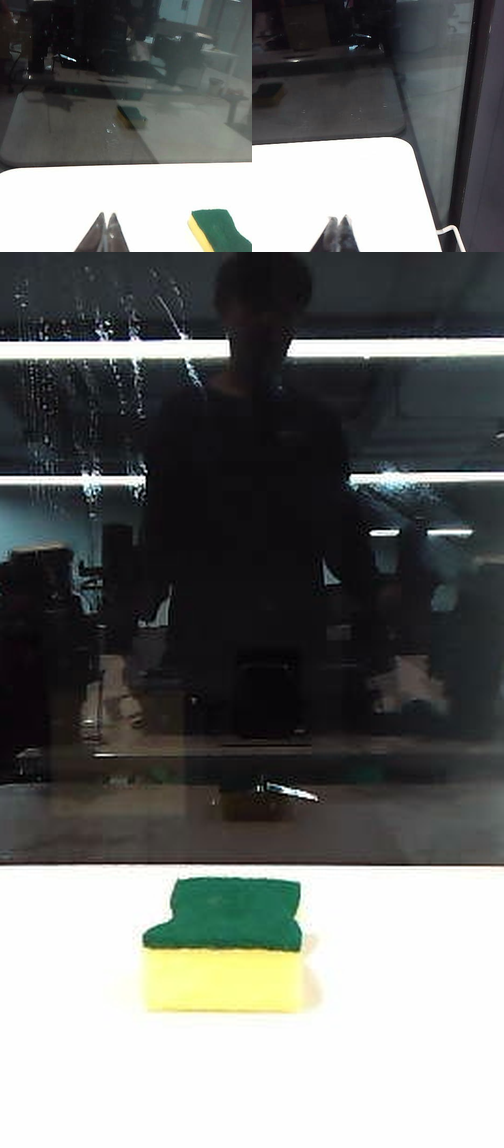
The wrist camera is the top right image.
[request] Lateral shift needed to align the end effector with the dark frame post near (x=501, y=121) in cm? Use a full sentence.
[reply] With respect to the gripper tips, the lateral displacement of the dark frame post near (x=501, y=121) is 24.2 cm to the right.
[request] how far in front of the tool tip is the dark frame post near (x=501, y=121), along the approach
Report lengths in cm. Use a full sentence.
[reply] In the pointing direction, the distance still to close between the jaws and the dark frame post near (x=501, y=121) is 30.0 cm.
